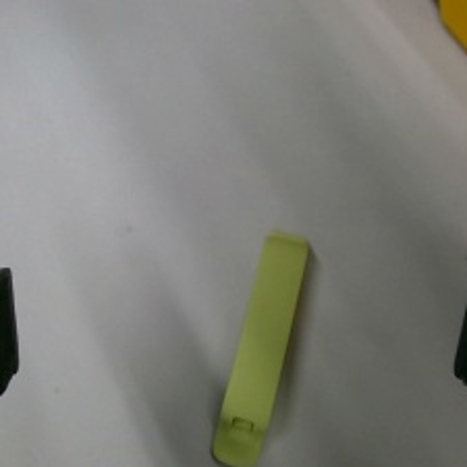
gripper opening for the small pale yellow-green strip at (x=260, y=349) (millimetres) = 13
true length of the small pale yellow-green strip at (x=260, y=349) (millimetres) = 67
